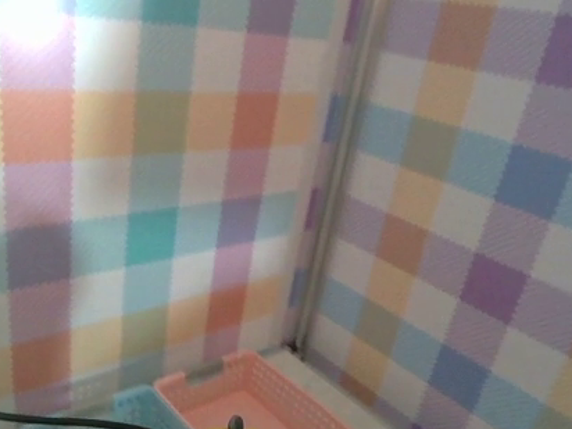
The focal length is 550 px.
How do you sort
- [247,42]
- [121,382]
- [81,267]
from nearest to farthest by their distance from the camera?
[81,267] < [247,42] < [121,382]

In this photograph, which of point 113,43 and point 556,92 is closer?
point 113,43

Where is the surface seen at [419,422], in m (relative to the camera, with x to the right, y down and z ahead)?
(0.245, 0.382, 1.001)

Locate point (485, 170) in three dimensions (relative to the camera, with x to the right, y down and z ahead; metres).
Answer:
(0.302, -0.066, 0.873)

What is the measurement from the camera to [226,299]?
3.269 ft

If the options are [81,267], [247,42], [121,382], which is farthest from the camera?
[121,382]

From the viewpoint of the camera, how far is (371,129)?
3.319ft

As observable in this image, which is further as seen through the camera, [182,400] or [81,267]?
[182,400]

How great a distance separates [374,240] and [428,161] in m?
0.181

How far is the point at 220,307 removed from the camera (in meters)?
0.992

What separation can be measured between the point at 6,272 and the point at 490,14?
0.772 m

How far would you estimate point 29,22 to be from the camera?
0.600 metres

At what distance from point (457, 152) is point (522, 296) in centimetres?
24.3

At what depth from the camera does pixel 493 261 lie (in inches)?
34.56

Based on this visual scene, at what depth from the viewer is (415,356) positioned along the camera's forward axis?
3.266 ft

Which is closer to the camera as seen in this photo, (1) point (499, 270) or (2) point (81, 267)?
(2) point (81, 267)

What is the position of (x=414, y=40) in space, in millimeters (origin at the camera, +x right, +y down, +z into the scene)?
(207, -281, 935)

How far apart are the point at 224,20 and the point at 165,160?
213mm

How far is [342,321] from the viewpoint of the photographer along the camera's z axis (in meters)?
1.114

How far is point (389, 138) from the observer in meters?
0.987

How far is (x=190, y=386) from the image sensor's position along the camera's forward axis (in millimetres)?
870

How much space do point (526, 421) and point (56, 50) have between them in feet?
2.810

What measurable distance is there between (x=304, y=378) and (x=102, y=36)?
71.1 centimetres
